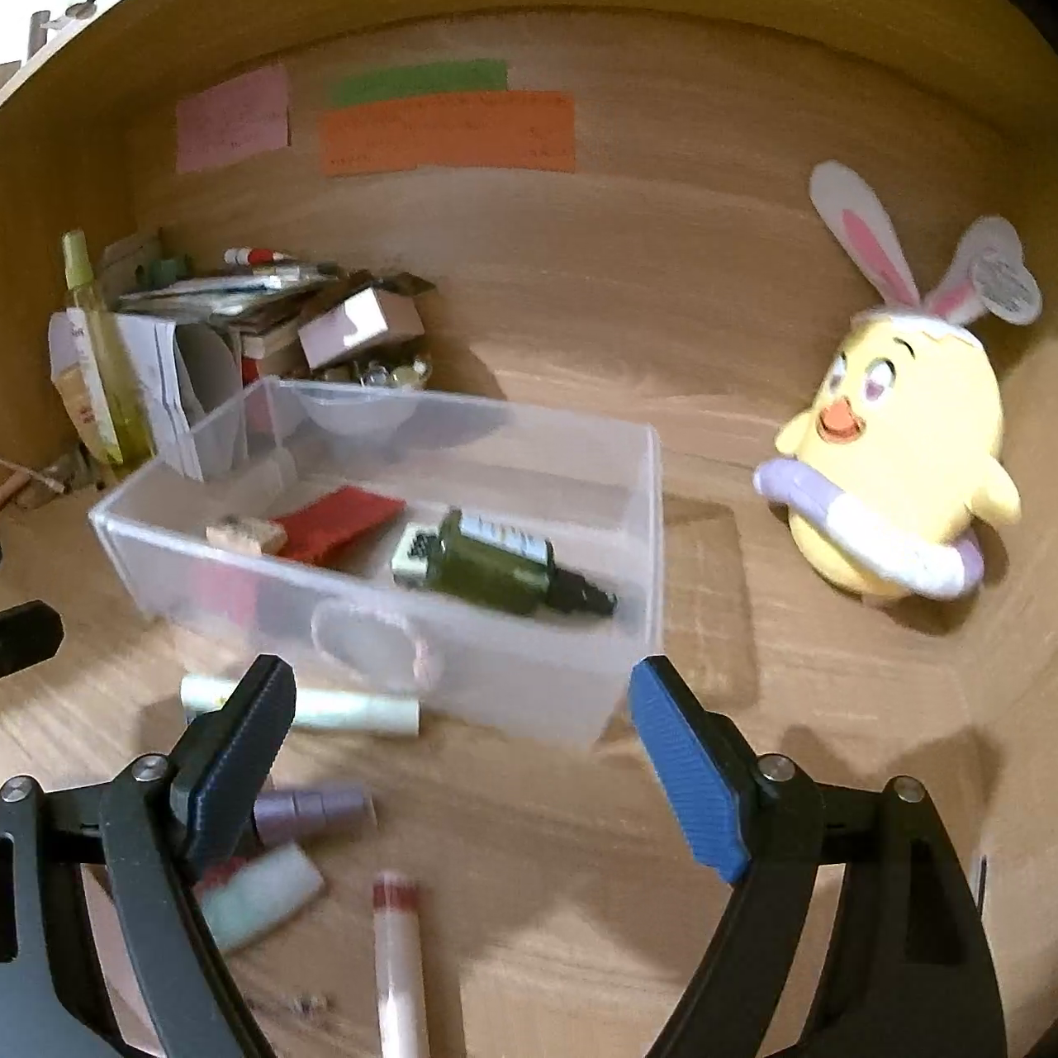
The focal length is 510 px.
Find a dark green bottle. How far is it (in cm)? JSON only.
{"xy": [489, 563], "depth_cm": 22.2}
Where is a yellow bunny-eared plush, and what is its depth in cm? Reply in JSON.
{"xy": [888, 410], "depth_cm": 18.9}
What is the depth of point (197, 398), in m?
0.325
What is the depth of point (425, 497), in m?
0.334
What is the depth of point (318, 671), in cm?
22.6
